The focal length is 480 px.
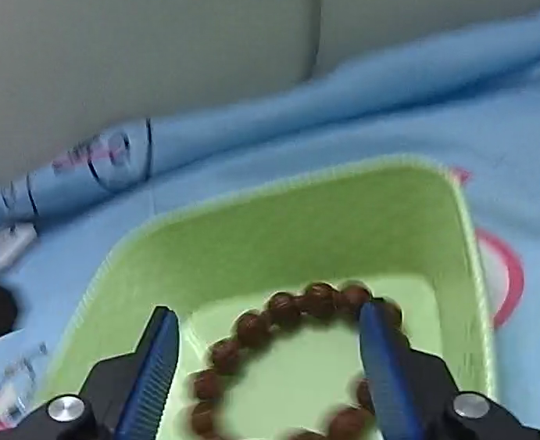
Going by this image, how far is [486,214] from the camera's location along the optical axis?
216mm

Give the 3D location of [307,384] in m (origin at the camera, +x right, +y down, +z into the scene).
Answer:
(0.016, 0.068, 0.191)

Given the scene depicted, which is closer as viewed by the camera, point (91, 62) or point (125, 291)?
point (125, 291)

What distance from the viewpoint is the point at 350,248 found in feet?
0.708

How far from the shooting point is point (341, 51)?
32.5cm

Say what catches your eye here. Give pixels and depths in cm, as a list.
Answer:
- light green tray (302, 212): 21.8 cm
- white charger box (5, 248): 42.6 cm

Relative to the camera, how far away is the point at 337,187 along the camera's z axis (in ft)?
0.679

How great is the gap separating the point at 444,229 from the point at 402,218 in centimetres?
2.3

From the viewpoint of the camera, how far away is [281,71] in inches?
13.50

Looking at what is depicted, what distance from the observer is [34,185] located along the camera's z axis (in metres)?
0.410

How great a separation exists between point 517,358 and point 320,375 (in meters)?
0.080

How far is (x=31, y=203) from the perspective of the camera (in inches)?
16.63

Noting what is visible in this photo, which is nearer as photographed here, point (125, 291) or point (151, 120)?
point (125, 291)

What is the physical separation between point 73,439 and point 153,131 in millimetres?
310

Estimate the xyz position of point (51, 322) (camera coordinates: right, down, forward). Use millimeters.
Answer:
(-155, 75, 313)

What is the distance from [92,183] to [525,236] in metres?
0.327

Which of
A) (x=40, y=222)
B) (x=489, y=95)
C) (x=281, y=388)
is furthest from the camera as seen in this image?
(x=40, y=222)

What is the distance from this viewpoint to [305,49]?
0.330 m
